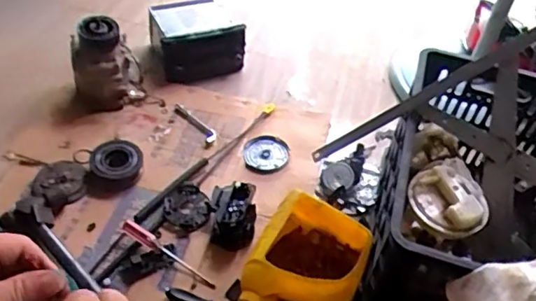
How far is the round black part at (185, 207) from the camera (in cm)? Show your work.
Edge pixels: (169, 224), (206, 194)
Actual span across the view ≈ 8.8 cm
Span in pixels = √((206 − 169)² + (224 − 194)²) = 48 px
Focal length ≈ 540 px
Distance = focal length × actual span / span in pixels = 540 × 8.8 / 48 = 99.0 cm
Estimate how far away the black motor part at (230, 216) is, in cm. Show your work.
Edge pixels: (234, 181), (232, 251)
Actual span across the view ≈ 12.8 cm
Span in pixels = √((234 − 232)² + (251 − 181)²) = 70 px
Distance = focal length × actual span / span in pixels = 540 × 12.8 / 70 = 98.7 cm
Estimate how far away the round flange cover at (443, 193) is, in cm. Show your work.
Edge pixels: (428, 164), (466, 237)
Actual span across the view ≈ 12.7 cm
Span in pixels = √((466 − 428)² + (237 − 164)²) = 82 px
Distance = focal length × actual span / span in pixels = 540 × 12.7 / 82 = 83.6 cm
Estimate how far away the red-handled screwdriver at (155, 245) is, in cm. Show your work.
Edge pixels: (122, 225), (215, 285)
Actual span across the view ≈ 19.3 cm
Span in pixels = √((215 − 122)² + (285 − 225)²) = 111 px
Distance = focal length × actual span / span in pixels = 540 × 19.3 / 111 = 93.9 cm
